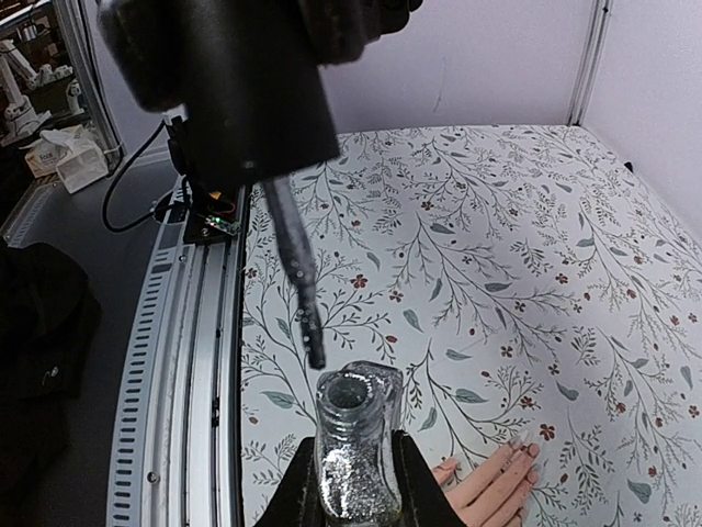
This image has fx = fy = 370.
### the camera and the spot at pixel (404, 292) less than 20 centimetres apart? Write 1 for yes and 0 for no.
0

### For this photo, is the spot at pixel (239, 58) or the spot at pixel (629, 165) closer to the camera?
the spot at pixel (239, 58)

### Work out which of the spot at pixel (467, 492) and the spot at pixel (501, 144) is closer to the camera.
the spot at pixel (467, 492)

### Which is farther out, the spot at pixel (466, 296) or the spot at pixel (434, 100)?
the spot at pixel (434, 100)

